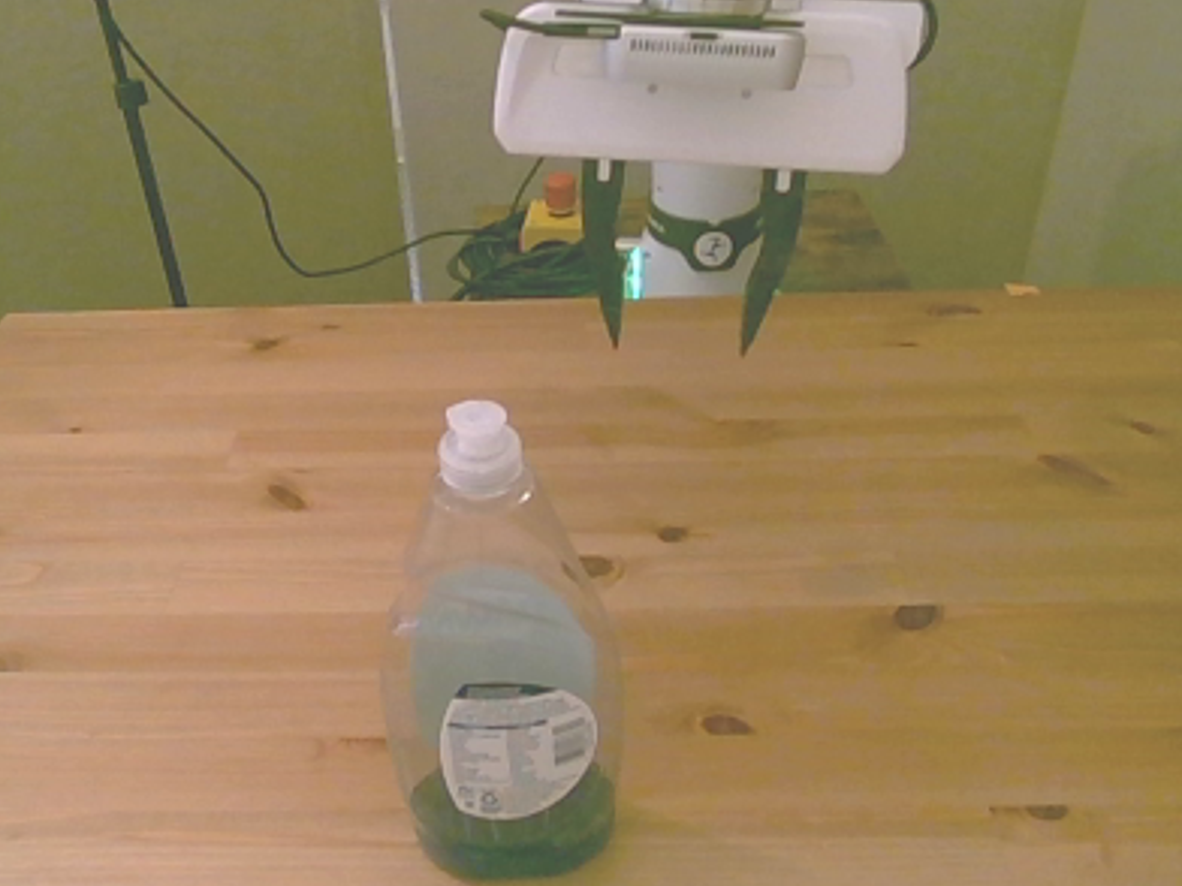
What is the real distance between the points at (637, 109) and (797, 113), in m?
0.076
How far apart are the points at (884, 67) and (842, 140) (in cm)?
3.7
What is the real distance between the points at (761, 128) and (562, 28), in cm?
10.7
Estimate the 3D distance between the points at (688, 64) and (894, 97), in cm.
9.7
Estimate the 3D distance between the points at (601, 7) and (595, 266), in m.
0.129
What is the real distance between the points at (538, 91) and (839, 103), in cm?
14.4
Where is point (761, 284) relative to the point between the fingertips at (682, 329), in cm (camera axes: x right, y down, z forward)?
3.7, -2.2, -2.5
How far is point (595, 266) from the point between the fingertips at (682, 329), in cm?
5.9
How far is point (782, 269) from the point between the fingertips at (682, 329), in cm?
6.2
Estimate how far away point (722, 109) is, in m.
0.567
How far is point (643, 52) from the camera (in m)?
0.567
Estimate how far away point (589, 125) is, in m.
0.579
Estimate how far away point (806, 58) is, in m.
0.557
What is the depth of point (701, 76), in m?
0.564
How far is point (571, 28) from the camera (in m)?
0.565
